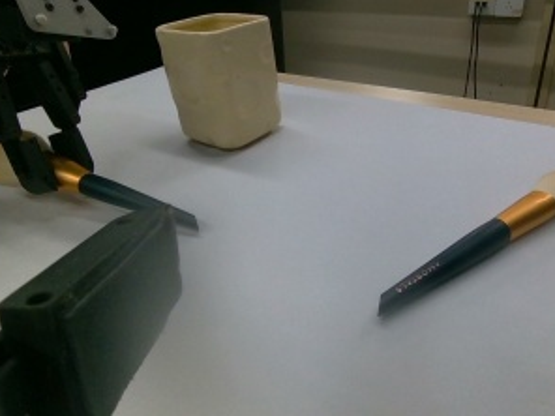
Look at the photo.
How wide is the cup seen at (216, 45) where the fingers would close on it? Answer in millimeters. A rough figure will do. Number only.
96
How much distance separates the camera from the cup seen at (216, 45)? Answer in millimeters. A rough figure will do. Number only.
330
